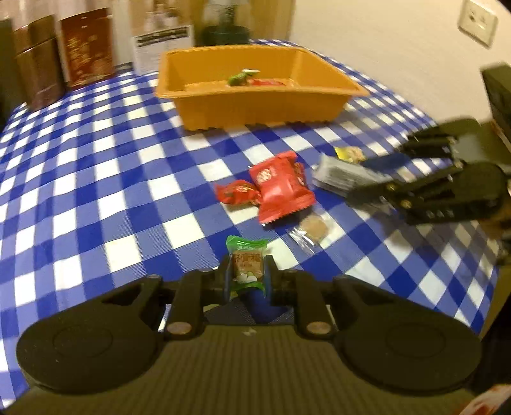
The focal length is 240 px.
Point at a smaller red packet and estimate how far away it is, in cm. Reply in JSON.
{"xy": [236, 191], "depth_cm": 20.0}
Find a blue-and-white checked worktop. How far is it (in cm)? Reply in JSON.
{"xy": [96, 191], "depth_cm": 20.8}
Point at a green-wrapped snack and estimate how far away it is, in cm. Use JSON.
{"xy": [247, 266], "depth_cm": 14.7}
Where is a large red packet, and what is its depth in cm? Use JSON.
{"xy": [281, 188], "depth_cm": 18.7}
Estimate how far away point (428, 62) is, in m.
0.358
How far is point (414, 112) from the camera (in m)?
0.421
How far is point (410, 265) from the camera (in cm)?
18.2
